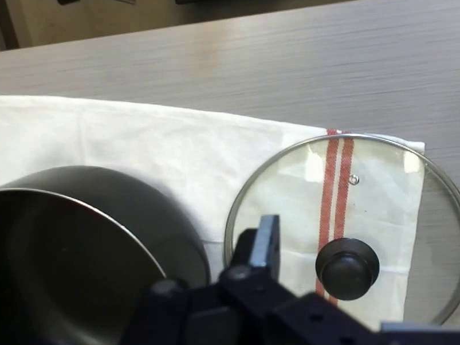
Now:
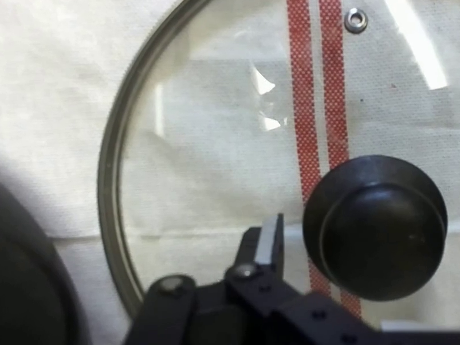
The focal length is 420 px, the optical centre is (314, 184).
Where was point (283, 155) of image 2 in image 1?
[313, 222]
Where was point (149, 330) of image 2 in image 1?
on the gripper
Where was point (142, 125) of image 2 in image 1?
[250, 198]
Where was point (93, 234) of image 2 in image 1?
[219, 241]
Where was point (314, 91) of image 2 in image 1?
[332, 197]
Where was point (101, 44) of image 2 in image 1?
[238, 160]
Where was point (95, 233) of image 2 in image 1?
[220, 241]
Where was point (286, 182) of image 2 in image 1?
[311, 234]
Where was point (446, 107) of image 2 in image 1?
[393, 214]
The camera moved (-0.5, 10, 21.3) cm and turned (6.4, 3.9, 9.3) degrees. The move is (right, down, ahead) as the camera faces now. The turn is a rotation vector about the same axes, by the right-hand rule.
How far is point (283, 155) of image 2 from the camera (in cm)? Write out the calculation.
Match in image 1: (313, 222)
Lens distortion: small
Without the rotation = (313, 222) rotated by (-6.4, -3.9, -9.3) degrees = (294, 272)
Disparity in y = 272 - 155 = 117 px
Pixels from centre = 272 - 184 = 88 px
Depth = (focal length * move down - pixels from centre * move ahead) / disparity = (420 * 10 - 88 * 21.3) / 117 = (4200 - 1874.4) / 117 = 2325.6 / 117 = 19.9 cm
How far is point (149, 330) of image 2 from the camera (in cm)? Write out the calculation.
Match in image 1: it moves with the camera, so can't triangulate
Depth by eye ~ 9.2 cm
